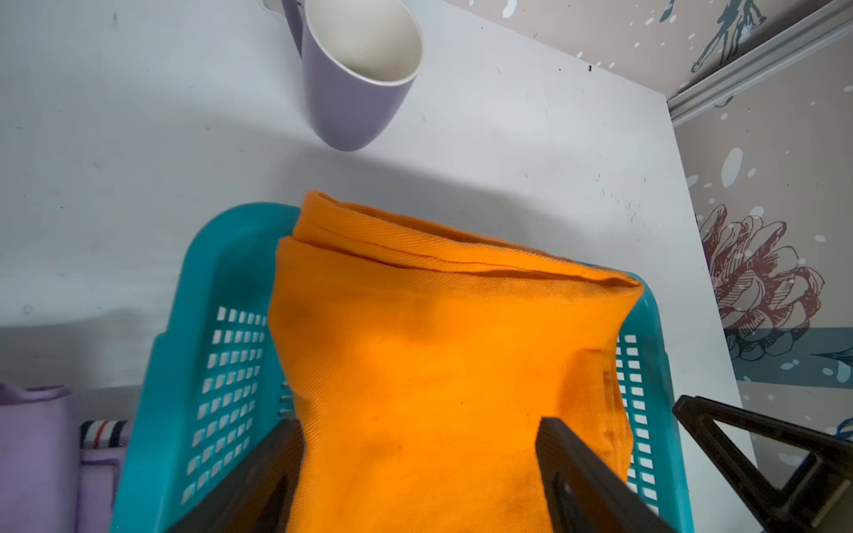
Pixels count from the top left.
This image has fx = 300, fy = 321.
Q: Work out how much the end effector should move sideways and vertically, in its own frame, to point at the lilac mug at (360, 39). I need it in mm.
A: The gripper should go 51mm to the left and 129mm up.
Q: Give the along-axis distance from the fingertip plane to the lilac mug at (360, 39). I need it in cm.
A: 23cm ahead.
